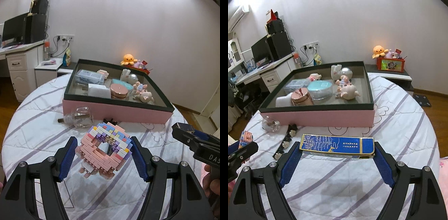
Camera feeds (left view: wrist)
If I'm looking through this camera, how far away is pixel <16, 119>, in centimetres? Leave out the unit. 15.7
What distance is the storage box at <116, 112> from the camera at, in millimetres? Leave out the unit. 221
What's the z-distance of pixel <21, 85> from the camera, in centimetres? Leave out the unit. 84.7
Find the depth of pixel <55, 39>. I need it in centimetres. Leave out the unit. 99.0
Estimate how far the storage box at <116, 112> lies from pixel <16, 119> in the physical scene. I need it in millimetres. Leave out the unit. 223
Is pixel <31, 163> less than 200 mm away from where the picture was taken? Yep.
